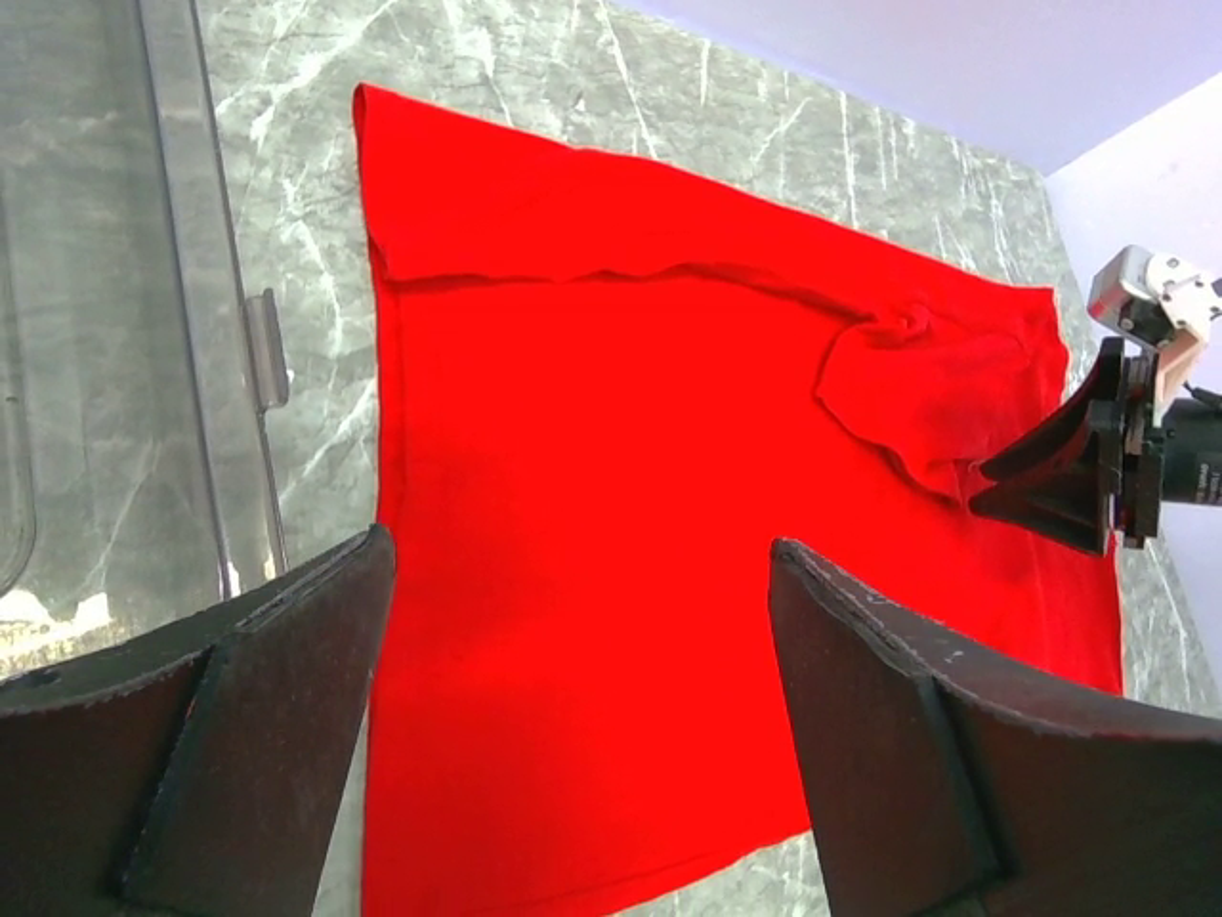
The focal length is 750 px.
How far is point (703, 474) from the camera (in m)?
0.409
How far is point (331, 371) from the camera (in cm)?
31.6
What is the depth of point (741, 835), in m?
0.357
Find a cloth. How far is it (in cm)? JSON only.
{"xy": [652, 371], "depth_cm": 41.0}
